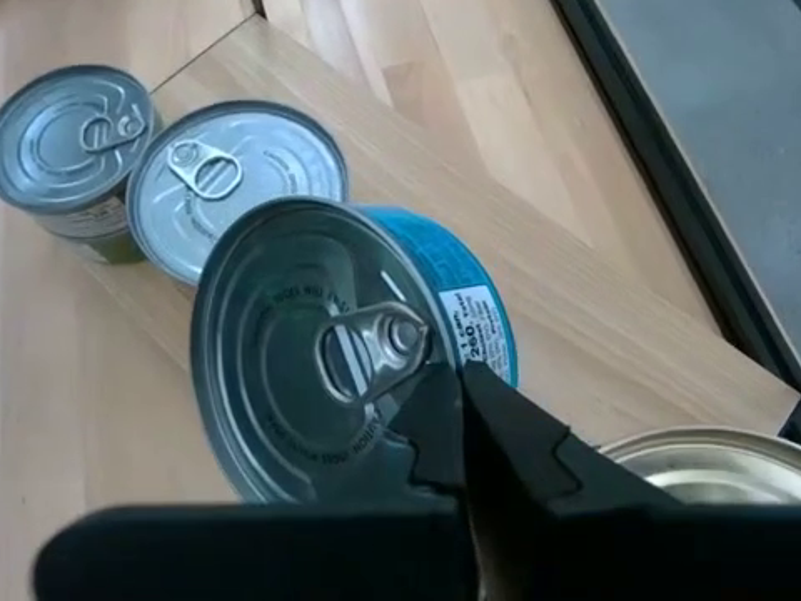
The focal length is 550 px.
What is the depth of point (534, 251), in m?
0.30
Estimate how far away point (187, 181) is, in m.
0.22
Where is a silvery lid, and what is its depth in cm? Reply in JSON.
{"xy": [69, 132], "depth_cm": 27.0}
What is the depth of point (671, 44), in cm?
149.0
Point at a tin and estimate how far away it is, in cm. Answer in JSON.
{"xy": [246, 152], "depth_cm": 22.3}
